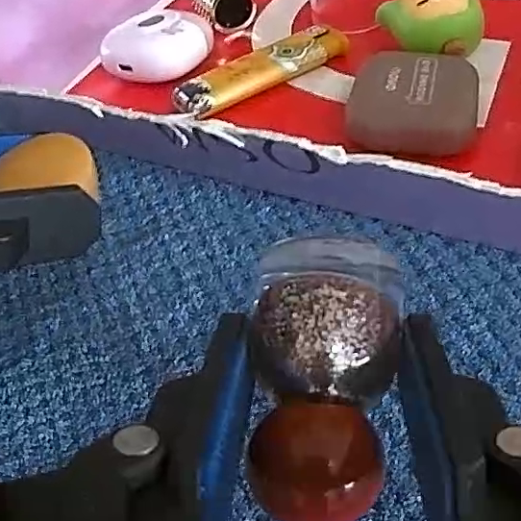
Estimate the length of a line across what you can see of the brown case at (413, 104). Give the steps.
Actual size ≈ 4.7 cm
Edges: (348, 99), (477, 109)
Apparent size = √((477 − 348)² + (109 − 99)²) = 129 px
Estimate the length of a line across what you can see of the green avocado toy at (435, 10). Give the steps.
Actual size ≈ 4.4 cm
Edges: (379, 7), (482, 13)
Apparent size = √((482 − 379)² + (13 − 7)²) = 103 px
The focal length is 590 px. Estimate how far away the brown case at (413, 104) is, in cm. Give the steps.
Depth = focal length × actual size ÷ apparent size = 590 × 4.7 ÷ 129 = 21.5 cm
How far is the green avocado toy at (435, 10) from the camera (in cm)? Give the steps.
Depth = focal length × actual size ÷ apparent size = 590 × 4.4 ÷ 103 = 25.2 cm
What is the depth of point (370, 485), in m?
0.09
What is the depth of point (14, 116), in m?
0.24
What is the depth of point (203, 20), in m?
0.26
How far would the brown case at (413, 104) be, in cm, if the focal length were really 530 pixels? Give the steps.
Depth = focal length × actual size ÷ apparent size = 530 × 4.7 ÷ 129 = 19.3 cm
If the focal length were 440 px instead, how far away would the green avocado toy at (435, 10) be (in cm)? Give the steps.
Depth = focal length × actual size ÷ apparent size = 440 × 4.4 ÷ 103 = 18.8 cm
